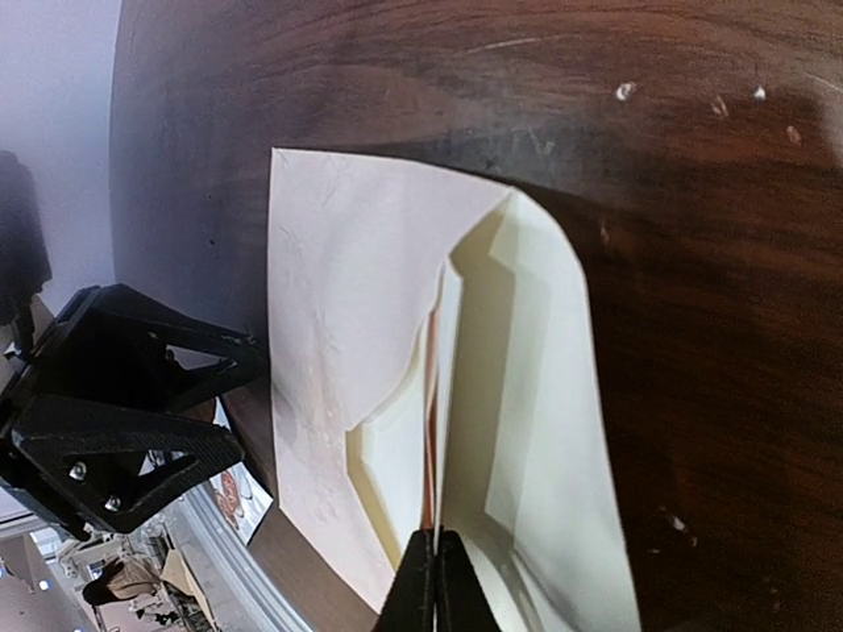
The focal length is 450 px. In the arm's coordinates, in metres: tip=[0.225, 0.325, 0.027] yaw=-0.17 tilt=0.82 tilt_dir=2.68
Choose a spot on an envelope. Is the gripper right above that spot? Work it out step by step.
Envelope: pixel (393, 250)
Going straight down, the gripper lands at: (478, 523)
Offset right in the picture ≈ -0.022 m
Offset up in the picture ≈ 0.065 m
Picture right, in the arm's axes = (cos(yaw), sin(yaw)) = (cos(-0.17), sin(-0.17)) = (0.986, -0.169)
Picture up, in the arm's axes = (-sin(yaw), cos(yaw)) = (0.169, 0.986)
Move = offset right × picture right + offset up × picture up = -0.022 × (0.986, -0.169) + 0.065 × (0.169, 0.986) = (-0.011, 0.068) m
New position = tip + move = (0.225, 0.325) + (-0.011, 0.068) = (0.214, 0.393) m
Length of the move = √((-0.011)² + 0.068²) = 0.069 m
Lined up (within 0.02 m)? 0.069 ≥ 0.02, so no
